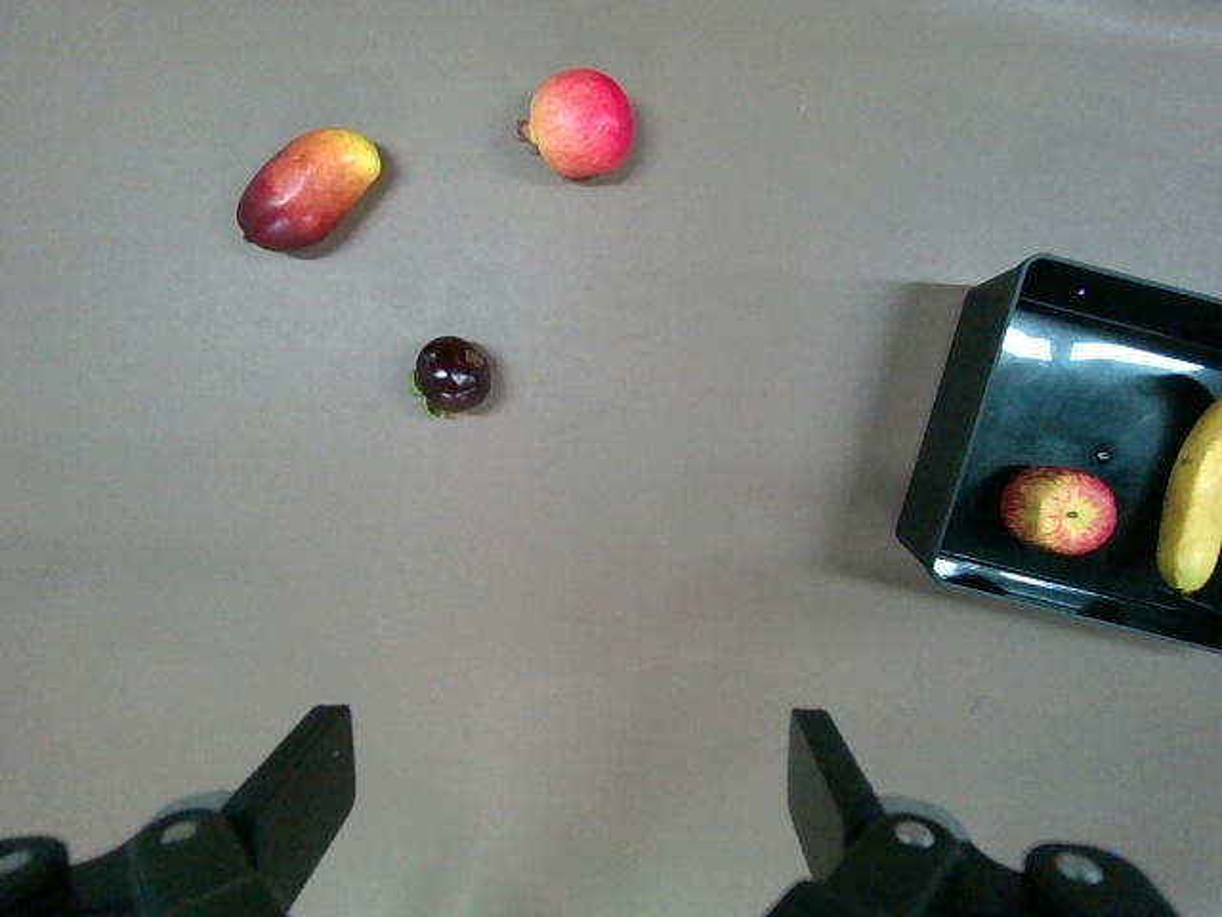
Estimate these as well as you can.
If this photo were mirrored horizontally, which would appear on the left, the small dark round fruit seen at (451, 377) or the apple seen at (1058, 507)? the apple
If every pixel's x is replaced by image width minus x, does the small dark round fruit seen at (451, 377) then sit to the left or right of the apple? right
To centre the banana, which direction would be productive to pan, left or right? right
